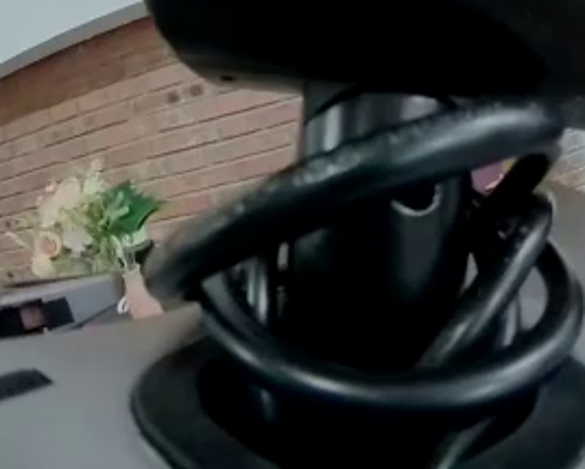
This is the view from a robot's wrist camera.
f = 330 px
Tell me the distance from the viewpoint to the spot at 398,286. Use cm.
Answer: Approx. 7.8cm
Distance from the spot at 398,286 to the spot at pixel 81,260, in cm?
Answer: Approx. 58.4cm
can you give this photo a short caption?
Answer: a thick cable coiled around a dark post, with a bunch of flowers and a brick wall behind it.
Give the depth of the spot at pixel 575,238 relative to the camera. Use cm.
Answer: Approx. 44.2cm
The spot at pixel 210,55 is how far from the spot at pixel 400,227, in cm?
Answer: Approx. 5.7cm
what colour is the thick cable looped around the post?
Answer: the cable is black.
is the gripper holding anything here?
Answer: i can't see a gripper clearly in this shot, so there's no sign of it holding anything.
